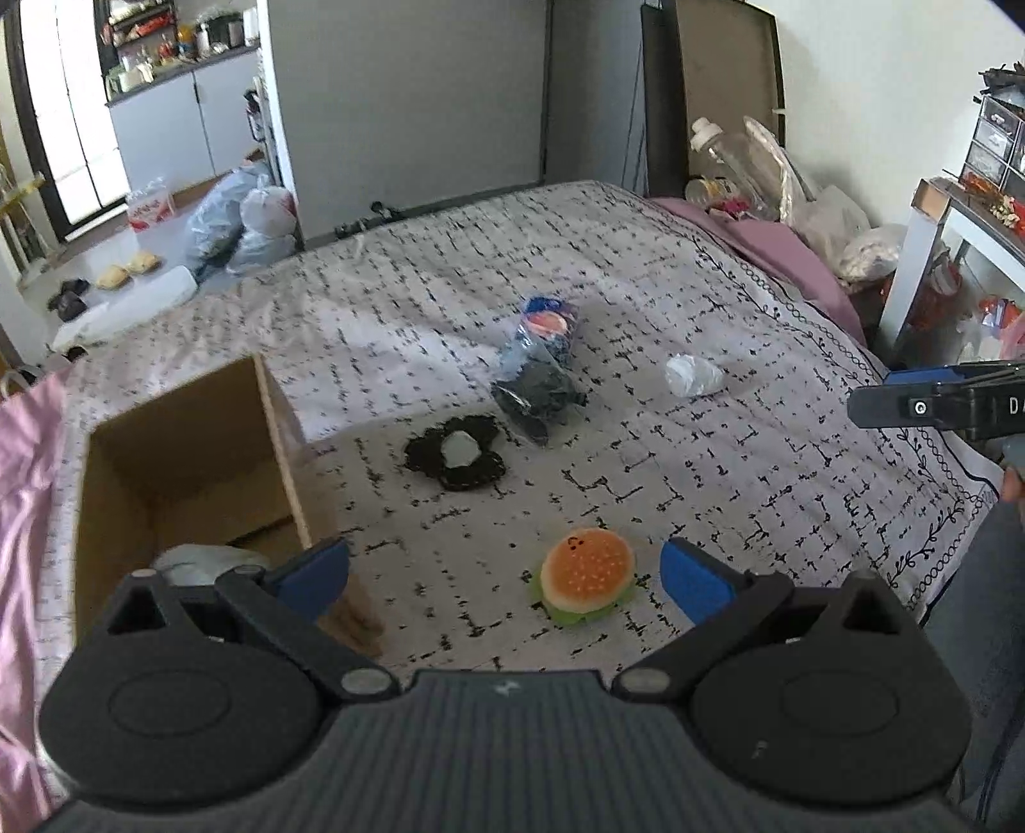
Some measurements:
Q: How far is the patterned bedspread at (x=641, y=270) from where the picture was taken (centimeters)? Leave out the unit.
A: 53.0
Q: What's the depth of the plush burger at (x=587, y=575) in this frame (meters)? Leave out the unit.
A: 0.266
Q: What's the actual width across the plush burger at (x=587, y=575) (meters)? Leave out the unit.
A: 0.061
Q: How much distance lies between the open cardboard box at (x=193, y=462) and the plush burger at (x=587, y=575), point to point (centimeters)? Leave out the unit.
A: 29.6
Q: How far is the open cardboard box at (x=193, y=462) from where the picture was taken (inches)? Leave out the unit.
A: 12.2
